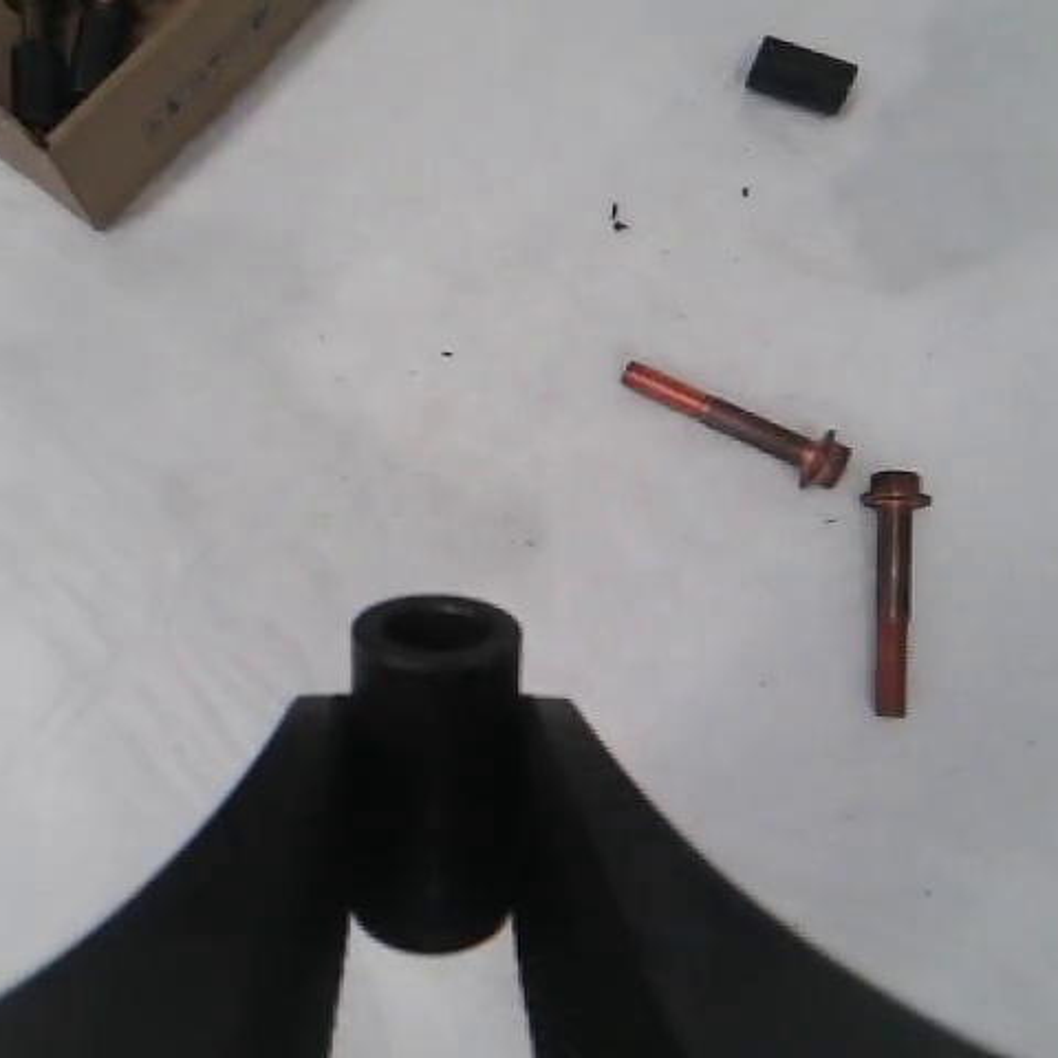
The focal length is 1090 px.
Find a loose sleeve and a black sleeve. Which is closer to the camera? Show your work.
Loose sleeve: pixel (799, 73), depth ≈ 37.1 cm
Black sleeve: pixel (439, 827), depth ≈ 10.6 cm
Depths: 10.6 < 37.1
Answer: black sleeve
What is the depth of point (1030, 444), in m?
0.348
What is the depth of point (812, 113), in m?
0.381
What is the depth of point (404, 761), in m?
0.104
